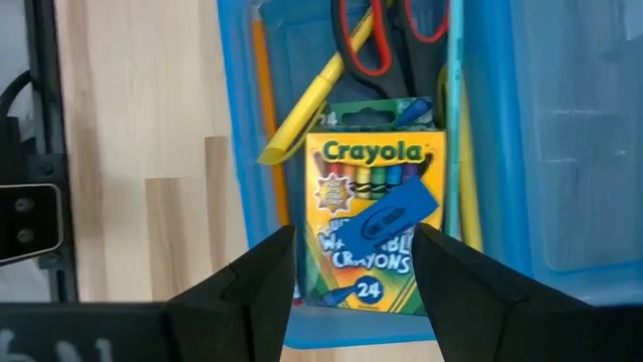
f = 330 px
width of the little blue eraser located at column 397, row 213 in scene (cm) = 2.0
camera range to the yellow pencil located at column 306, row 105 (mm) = 193
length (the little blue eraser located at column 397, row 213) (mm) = 51
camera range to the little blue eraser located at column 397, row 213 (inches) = 6.5
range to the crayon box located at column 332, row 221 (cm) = 17.6
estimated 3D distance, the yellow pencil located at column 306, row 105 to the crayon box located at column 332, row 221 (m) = 0.071
